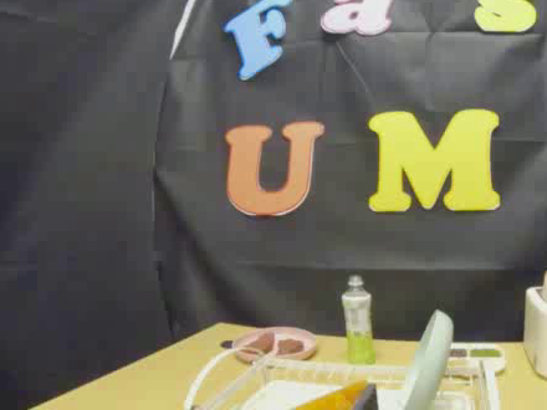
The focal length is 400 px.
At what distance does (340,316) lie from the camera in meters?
1.083

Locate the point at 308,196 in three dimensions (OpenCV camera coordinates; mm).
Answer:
(102, -25, 1146)

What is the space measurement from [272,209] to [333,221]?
0.641ft

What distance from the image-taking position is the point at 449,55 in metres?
0.992

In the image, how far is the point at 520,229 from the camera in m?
0.871

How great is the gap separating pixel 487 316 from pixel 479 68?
0.792 meters

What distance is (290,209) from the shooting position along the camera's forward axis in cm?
116.8

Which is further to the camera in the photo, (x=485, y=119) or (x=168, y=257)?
(x=168, y=257)

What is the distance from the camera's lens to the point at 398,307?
1007mm

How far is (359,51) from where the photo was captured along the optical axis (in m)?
1.111

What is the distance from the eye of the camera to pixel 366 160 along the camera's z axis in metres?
1.077

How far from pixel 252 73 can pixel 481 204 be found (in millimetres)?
858

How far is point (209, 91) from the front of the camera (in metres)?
1.333

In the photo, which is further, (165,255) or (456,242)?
(165,255)

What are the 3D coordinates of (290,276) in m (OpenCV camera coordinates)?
(0.043, 0.231, 1.154)

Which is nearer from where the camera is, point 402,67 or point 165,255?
point 402,67

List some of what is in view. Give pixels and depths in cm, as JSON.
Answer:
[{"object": "bottle", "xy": [356, 321], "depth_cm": 80.6}]

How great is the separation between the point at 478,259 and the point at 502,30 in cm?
77.1
